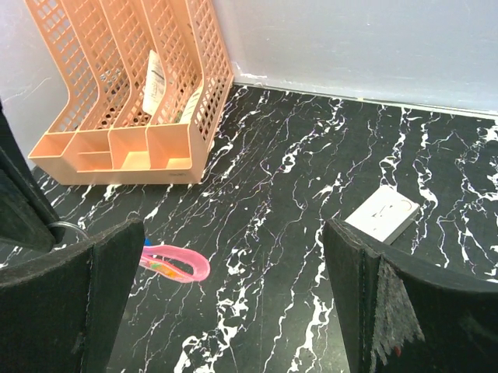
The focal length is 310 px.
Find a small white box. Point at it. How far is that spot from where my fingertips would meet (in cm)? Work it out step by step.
Where the fingertips would meet: pixel (232, 223), depth ~ 14.9 cm
Small white box: pixel (386, 214), depth ~ 39.3 cm
Forward = object depth - fingertip depth = 39.3 - 14.9 = 24.4 cm
Right of the fingertips ~ 18.4 cm
Down from the fingertips ~ 1.5 cm
Distance = sqrt(forward**2 + right**2 + down**2) = sqrt(24.4**2 + 18.4**2 + 1.5**2) = 30.6 cm
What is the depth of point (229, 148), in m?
0.582
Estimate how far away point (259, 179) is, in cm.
52.3
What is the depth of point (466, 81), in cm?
48.8
